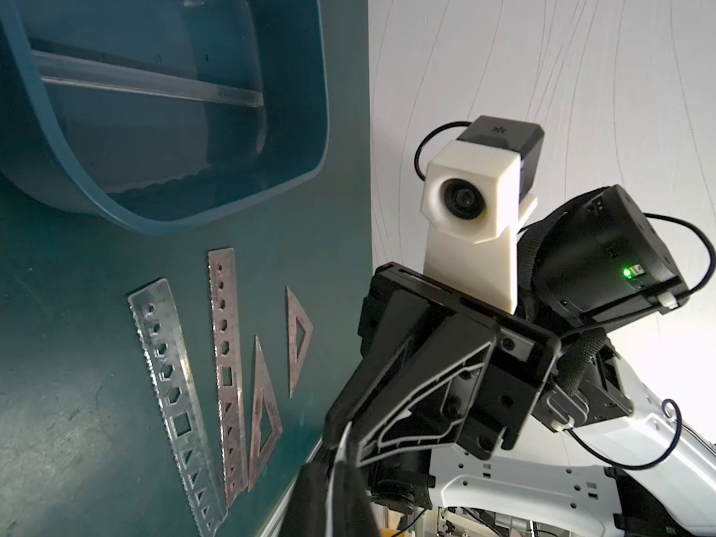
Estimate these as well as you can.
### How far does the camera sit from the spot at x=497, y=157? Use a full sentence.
The camera's distance to the spot at x=497, y=157 comes out to 157 millimetres.

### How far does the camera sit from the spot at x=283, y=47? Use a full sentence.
The camera's distance to the spot at x=283, y=47 comes out to 310 millimetres.

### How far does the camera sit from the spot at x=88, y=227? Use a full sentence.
The camera's distance to the spot at x=88, y=227 comes out to 182 millimetres.

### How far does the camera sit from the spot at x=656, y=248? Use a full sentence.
The camera's distance to the spot at x=656, y=248 comes out to 209 millimetres.

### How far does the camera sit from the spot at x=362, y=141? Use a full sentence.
The camera's distance to the spot at x=362, y=141 comes out to 625 millimetres.

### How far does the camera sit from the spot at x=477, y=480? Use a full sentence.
The camera's distance to the spot at x=477, y=480 comes out to 466 millimetres.

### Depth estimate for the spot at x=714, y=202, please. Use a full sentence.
The camera's distance to the spot at x=714, y=202 comes out to 615 millimetres.

